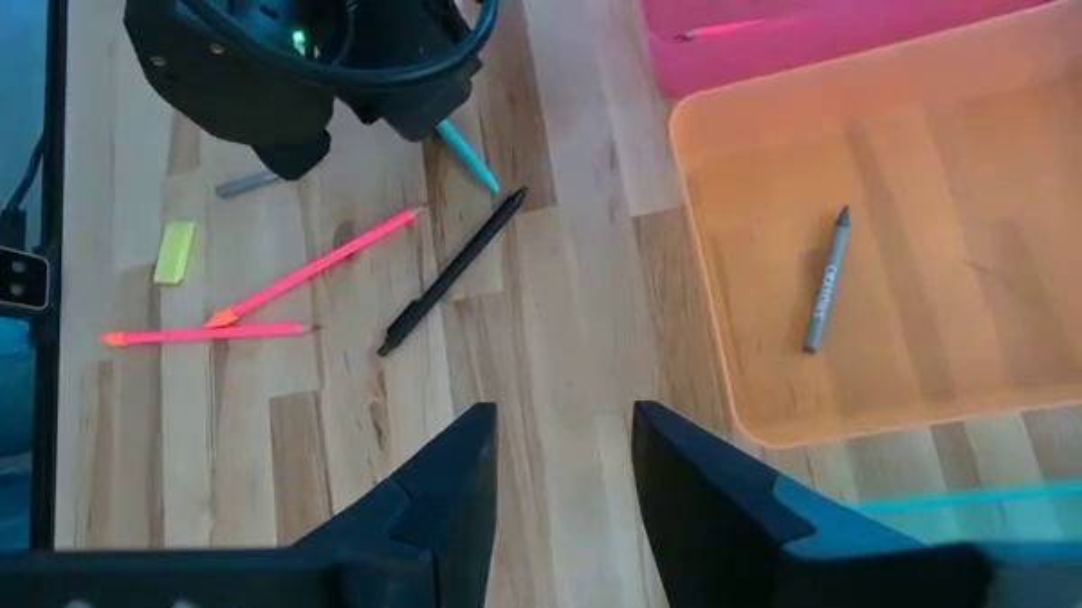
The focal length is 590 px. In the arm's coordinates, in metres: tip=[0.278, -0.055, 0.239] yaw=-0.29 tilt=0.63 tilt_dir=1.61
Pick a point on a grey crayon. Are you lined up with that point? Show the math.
Grey crayon: at (823, 304)
Spot straight below the gripper: (634, 452)
Offset right in the picture ≈ 0.109 m
Offset up in the picture ≈ 0.082 m
Picture right, in the arm's axes = (cos(yaw), sin(yaw)) = (cos(-0.29), sin(-0.29)) = (0.958, -0.286)
Picture up, in the arm's axes = (-sin(yaw), cos(yaw)) = (0.286, 0.958)
Move = offset right × picture right + offset up × picture up = 0.109 × (0.958, -0.286) + 0.082 × (0.286, 0.958) = (0.128, 0.047) m
Goal = tip + move = (0.278, -0.055) + (0.128, 0.047) = (0.406, -0.008) m
Distance to move = √(0.128² + 0.047²) = 0.136 m
Lined up (within 0.02 m)? 0.136 ≥ 0.02, so no
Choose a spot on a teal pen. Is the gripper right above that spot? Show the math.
Teal pen: at (478, 168)
Spot straight below the gripper: (634, 452)
Offset right in the picture ≈ -0.095 m
Offset up in the picture ≈ 0.189 m
Picture right, in the arm's axes = (cos(yaw), sin(yaw)) = (cos(-0.29), sin(-0.29)) = (0.958, -0.286)
Picture up, in the arm's axes = (-sin(yaw), cos(yaw)) = (0.286, 0.958)
Move = offset right × picture right + offset up × picture up = -0.095 × (0.958, -0.286) + 0.189 × (0.286, 0.958) = (-0.037, 0.208) m
Goal = tip + move = (0.278, -0.055) + (-0.037, 0.208) = (0.241, 0.153) m
Distance to move = √((-0.037)² + 0.208²) = 0.211 m
Lined up (within 0.02 m)? 0.211 ≥ 0.02, so no
